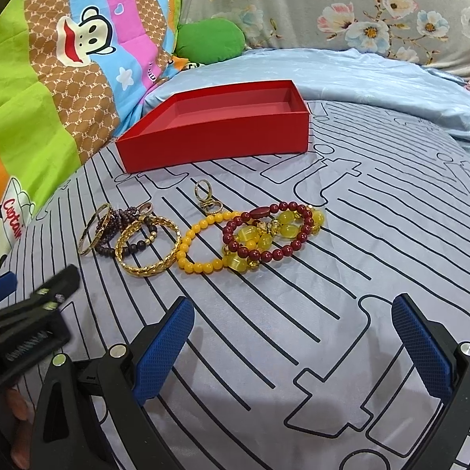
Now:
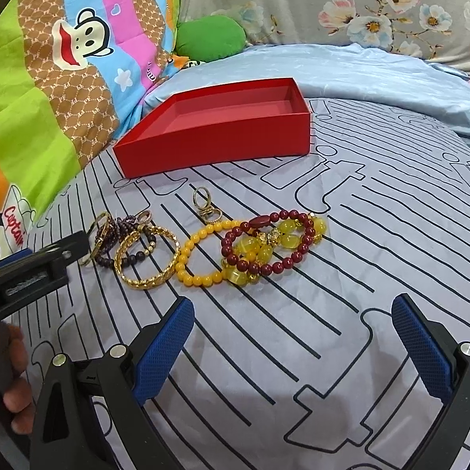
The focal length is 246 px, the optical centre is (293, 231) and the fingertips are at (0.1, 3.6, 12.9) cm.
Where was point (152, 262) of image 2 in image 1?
[153, 250]
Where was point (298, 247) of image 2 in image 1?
[297, 236]
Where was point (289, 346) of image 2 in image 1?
[288, 331]
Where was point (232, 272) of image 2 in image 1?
[233, 259]
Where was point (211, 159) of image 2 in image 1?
[211, 155]
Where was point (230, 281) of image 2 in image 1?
[231, 268]
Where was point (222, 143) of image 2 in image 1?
[223, 140]
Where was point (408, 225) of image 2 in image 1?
[404, 218]
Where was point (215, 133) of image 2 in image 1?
[216, 129]
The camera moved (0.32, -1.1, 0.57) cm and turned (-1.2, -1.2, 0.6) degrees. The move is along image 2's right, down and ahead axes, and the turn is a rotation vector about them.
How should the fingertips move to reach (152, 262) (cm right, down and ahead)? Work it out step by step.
Match in image 1: (153, 250)
Lens distortion: noticeable, but triangulation still works here
With the camera's turn undone = (153, 250) rotated by (1.2, 1.2, -0.6) degrees = (160, 246)
Parallax in y = 246 − 262 = -16 px
Pixels from centre = 246 − 231 = 15 px
Depth = (focal length × move down − pixels from centre × move ahead) / parallax = (246 × (-1.1) − 15 × 0.57) / (-16) = (-270.6 − 8.55) / (-16) = -279.15 / (-16) = 17.4 cm
Right of the camera ≈ -11.4 cm
Down from the camera ≈ 2.5 cm
Offset = (right, down, depth) − fingertips = (-11.4, 2.5, 17.4) − (0.1, 3.6, 12.9) = (-11.5, -1.1, 4.5) cm
Would the fingertips close on that exact spot? no
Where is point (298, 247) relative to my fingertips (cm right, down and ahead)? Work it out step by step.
Match in image 1: (297, 236)
Lens distortion: small
With the camera's turn undone = (297, 236) rotated by (1.2, 1.2, -0.6) degrees = (302, 231)
Parallax in y = 231 − 247 = -16 px
Pixels from centre = 231 − 231 = 0 px
Depth = (focal length × move down − pixels from centre × move ahead) / parallax = (246 × (-1.1) − 0 × 0.57) / (-16) = (-270.6 − 0) / (-16) = -270.6 / (-16) = 16.9 cm
Right of the camera = (x − centre x) × depth / focal length = (298 − 293) × 16.9 / 246 = 0.3 cm
Down from the camera = (y − centre y) × depth / focal length = (247 − 231) × 16.9 / 246 = 1.1 cm
Offset = (right, down, depth) − fingertips = (0.3, 1.1, 16.9) − (0.1, 3.6, 12.9) = (0.2, -2.5, 4.0) cm
Would the fingertips close on that exact spot? no
